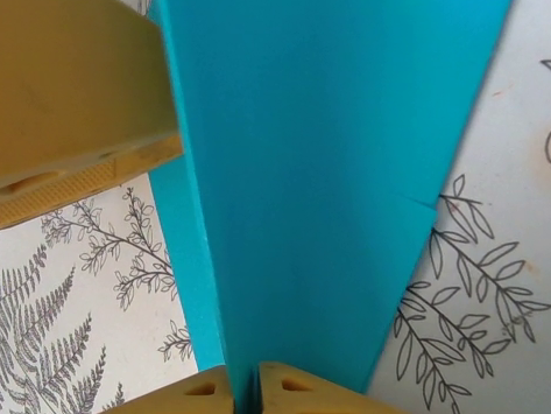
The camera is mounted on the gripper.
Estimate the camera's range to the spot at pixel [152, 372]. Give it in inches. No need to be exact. 5 inches
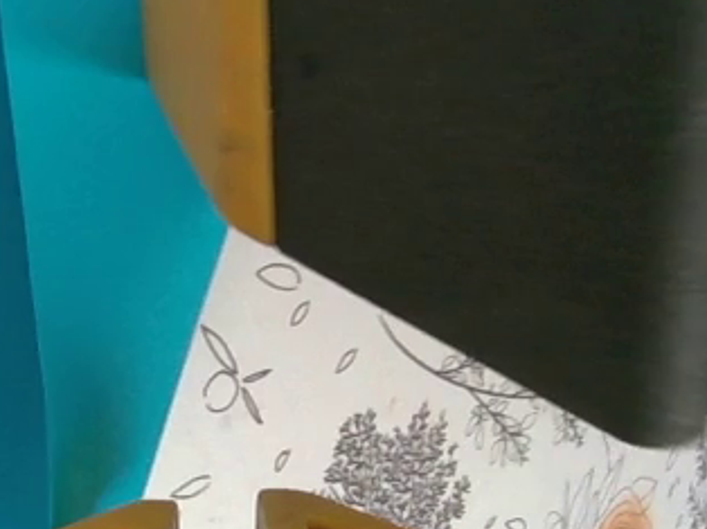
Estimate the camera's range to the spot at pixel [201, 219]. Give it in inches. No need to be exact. 5 inches
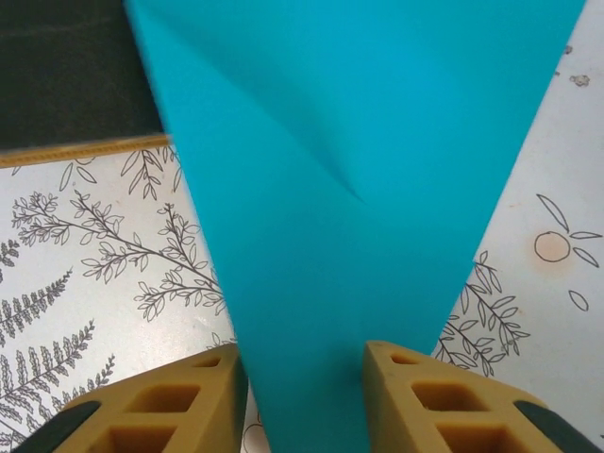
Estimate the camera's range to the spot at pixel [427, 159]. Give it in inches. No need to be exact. 4 inches
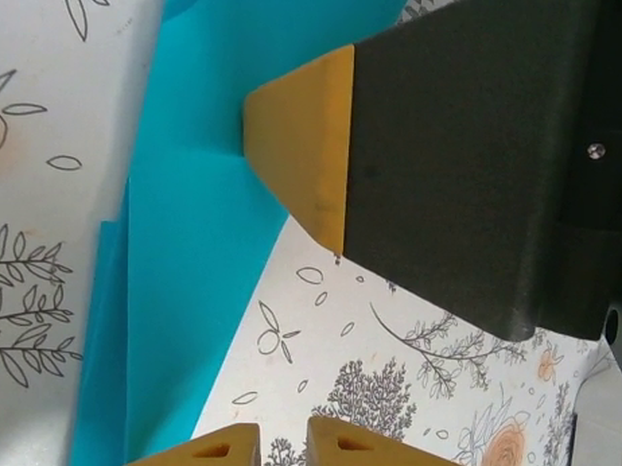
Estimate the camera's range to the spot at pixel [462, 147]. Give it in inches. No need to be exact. 3 inches
